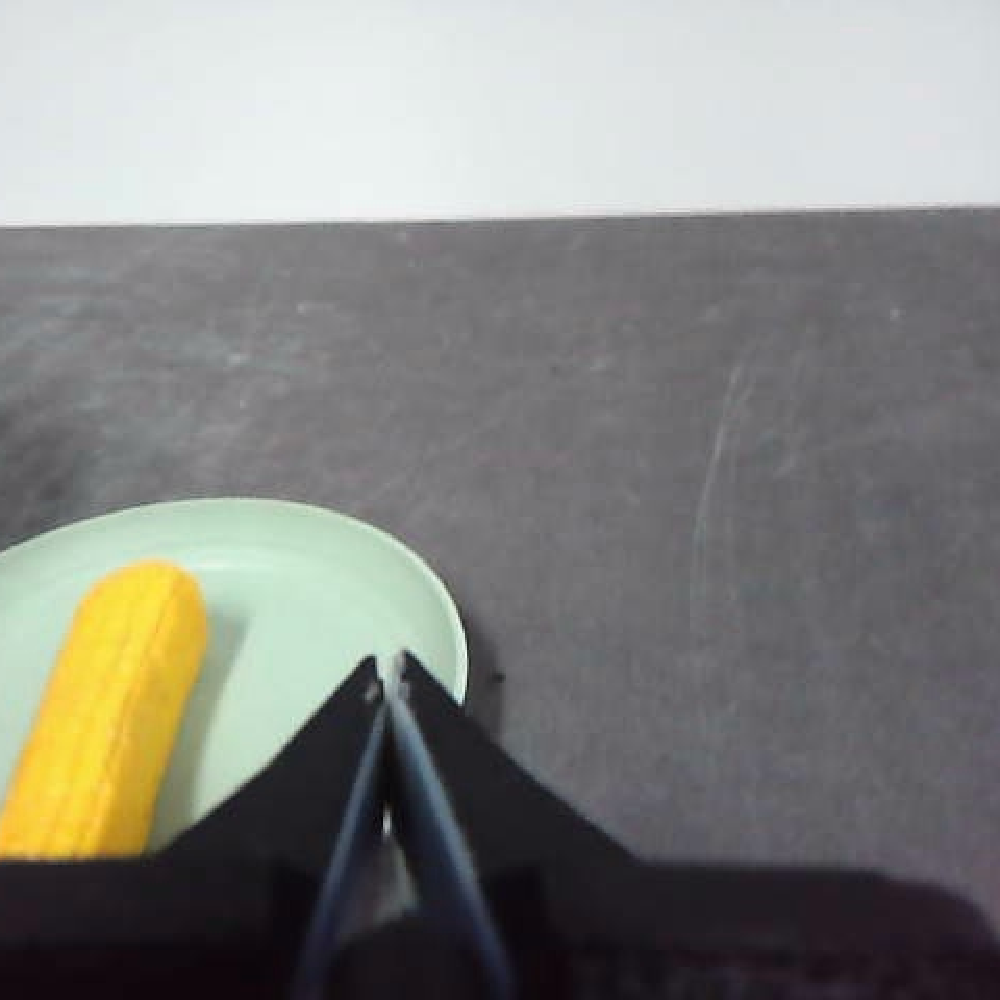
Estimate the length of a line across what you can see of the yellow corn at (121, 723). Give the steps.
Actual span: about 4.0 cm
Edges: (42, 698), (175, 740)
Span in the image = sqrt((175 - 42)^2 + (740 - 698)^2) = 139 px
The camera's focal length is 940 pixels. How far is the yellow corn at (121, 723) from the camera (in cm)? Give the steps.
Distance = focal length * actual span / span in the image = 940 * 4.0 / 139 = 27.1 cm
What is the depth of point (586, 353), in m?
0.53
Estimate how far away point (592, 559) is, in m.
0.36
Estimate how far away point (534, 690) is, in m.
0.31
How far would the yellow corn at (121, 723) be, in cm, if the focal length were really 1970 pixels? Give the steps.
Distance = focal length * actual span / span in the image = 1970 * 4.0 / 139 = 56.7 cm
